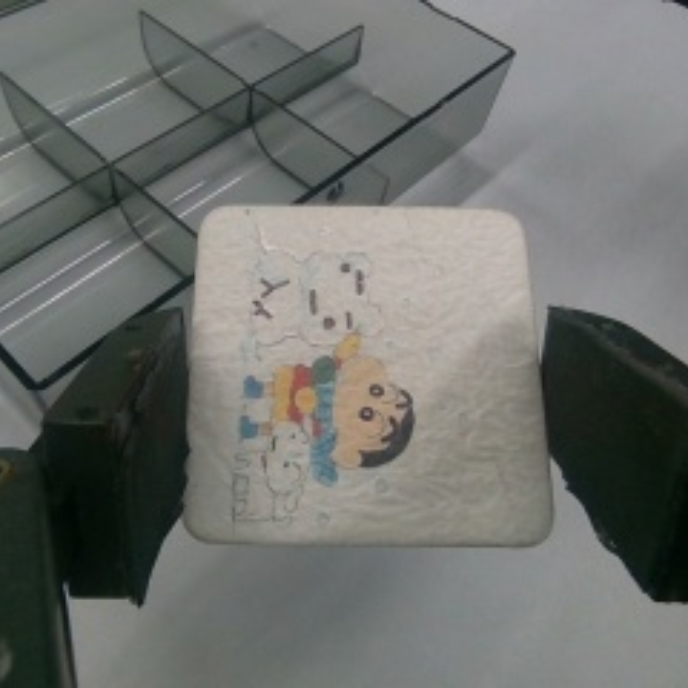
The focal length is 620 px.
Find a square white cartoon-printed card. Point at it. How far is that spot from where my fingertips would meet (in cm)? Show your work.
Where the fingertips would meet: at (354, 385), depth: about 11.4 cm
Square white cartoon-printed card: at (365, 422), depth: about 8.8 cm
Ahead = object depth - fingertip depth = 8.8 - 11.4 = -2.6 cm
Right of the fingertips: about -0.1 cm
Down from the fingertips: about 0.4 cm
Distance = sqrt(ahead^2 + right^2 + down^2) = sqrt((-2.6)^2 + (-0.1)^2 + 0.4^2) = 2.6 cm
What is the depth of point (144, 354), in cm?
7.9
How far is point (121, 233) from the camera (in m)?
0.199
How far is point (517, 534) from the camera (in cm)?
8.3
